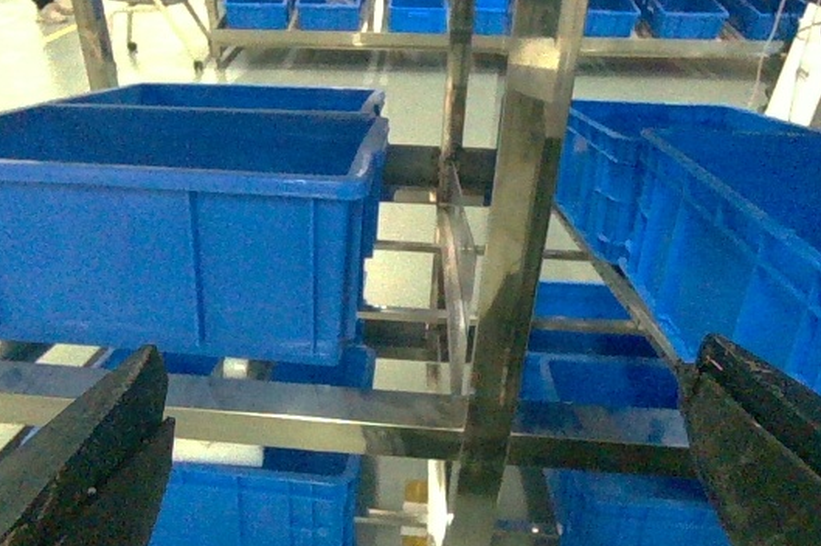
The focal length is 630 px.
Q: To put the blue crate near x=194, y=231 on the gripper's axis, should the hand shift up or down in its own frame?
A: Go down.
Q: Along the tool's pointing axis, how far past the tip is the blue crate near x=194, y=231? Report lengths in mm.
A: Roughly 359 mm.
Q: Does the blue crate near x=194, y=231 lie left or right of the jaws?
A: My answer: left.
